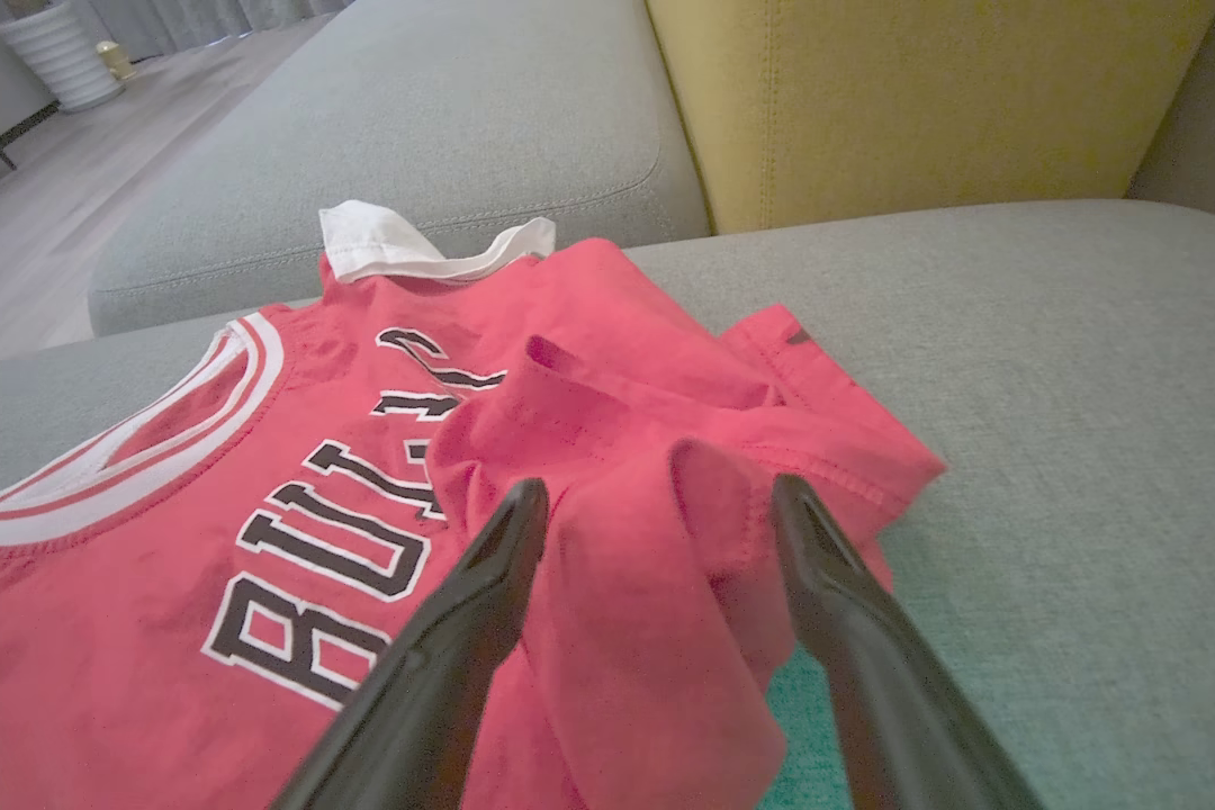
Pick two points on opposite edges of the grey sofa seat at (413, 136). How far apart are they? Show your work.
Actual span: about 50.5 cm
Opposite edges: (166, 178), (671, 94)
Apparent span = sqrt((671 - 166)^2 + (178 - 94)^2) = 512 px
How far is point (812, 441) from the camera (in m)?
0.13
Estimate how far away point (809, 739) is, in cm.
13.4
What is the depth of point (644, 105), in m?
0.52
